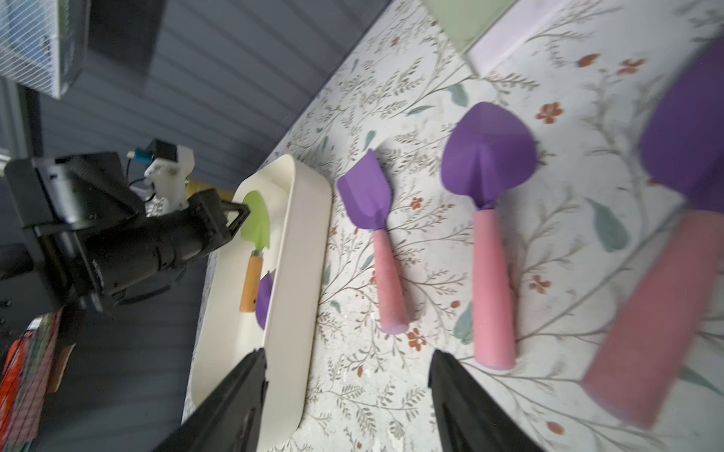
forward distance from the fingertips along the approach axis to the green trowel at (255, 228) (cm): 29
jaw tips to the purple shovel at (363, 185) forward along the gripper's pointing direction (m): 0.25
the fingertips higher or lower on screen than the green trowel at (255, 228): lower
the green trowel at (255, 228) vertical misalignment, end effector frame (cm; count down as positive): +10
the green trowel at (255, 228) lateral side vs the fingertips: left
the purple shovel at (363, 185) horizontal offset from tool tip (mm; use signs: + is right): +13
